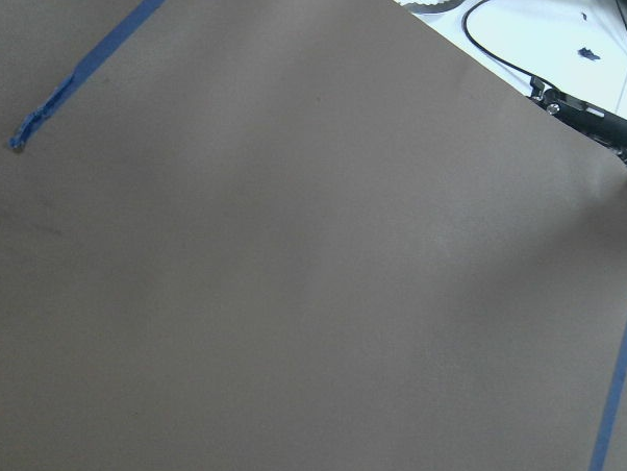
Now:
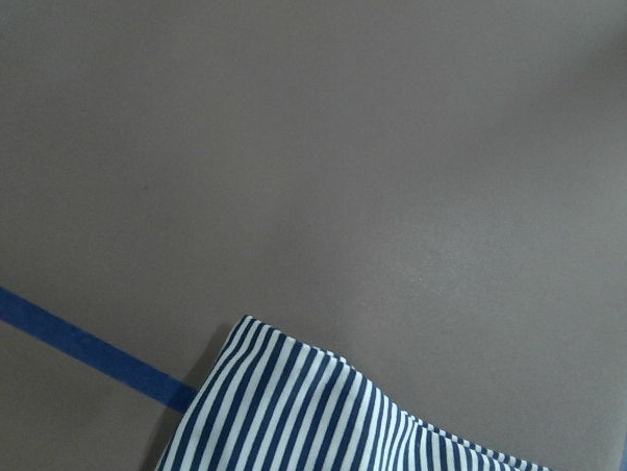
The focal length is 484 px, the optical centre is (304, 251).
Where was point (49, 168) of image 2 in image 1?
[56, 398]
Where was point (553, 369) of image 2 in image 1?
out of view
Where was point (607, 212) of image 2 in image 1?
[546, 402]
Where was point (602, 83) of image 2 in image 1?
[546, 277]
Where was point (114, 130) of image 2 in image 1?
[112, 359]
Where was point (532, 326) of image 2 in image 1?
out of view
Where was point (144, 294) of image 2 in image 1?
out of view
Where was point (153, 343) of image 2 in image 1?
out of view
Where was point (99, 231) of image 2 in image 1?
[95, 454]
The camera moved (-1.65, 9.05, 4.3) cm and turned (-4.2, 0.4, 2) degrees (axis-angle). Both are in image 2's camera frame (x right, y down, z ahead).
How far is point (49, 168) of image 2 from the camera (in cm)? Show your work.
Same point in image 1: (56, 398)
Lens distortion: small
Corrected for the turn = (56, 398) rotated by (4.2, -0.4, -2) degrees = (61, 369)
Disparity in y = 369 - 168 = 201 px
Pixels from centre = 369 - 251 = 118 px
Depth = (focal length * move down - pixels from centre * move ahead) / disparity = (484 * 9.05 - 118 * 4.3) / 201 = (4380.2 - 507.4) / 201 = 3872.8 / 201 = 19.3 cm
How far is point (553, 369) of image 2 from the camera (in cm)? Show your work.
Same point in image 1: out of view, so can't triangulate
Depth ~ 24.0 cm
